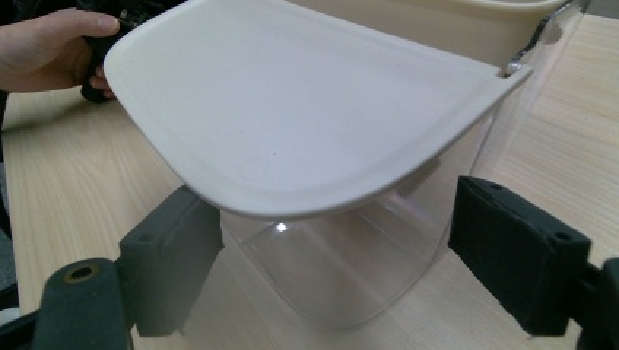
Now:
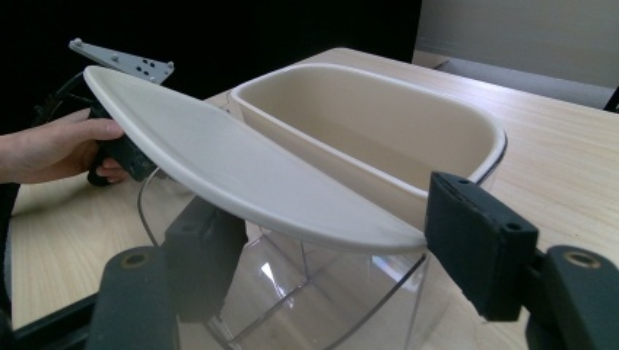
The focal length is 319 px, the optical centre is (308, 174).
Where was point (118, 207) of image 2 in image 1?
[117, 122]
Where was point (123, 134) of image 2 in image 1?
[117, 32]
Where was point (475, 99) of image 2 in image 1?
hidden
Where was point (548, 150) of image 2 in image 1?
[587, 66]
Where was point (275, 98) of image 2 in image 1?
out of view
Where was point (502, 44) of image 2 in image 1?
out of view
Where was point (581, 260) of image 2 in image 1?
on the gripper
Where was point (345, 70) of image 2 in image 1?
out of view
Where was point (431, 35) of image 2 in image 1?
out of view
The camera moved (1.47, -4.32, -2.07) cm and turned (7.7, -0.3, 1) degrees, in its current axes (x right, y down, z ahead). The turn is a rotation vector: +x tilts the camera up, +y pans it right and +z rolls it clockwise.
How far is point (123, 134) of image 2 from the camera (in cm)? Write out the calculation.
In image 1: (117, 32)
Lens distortion: small
Without the rotation = (117, 32) rotated by (-7.7, 0.3, -1) degrees = (126, 84)
Parallax in y = 84 - 134 = -50 px
Pixels from centre = 84 - 174 = -90 px
Depth = (focal length · move down - pixels from centre · move ahead) / parallax = (319 · (-4.32) - (-90) · (-2.07)) / (-50) = (-1378.08 - 186.3) / (-50) = -1564.38 / (-50) = 31.3 cm
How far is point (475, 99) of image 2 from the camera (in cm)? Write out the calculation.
In image 1: hidden, so can't triangulate
Estimated depth ≈ 44.8 cm
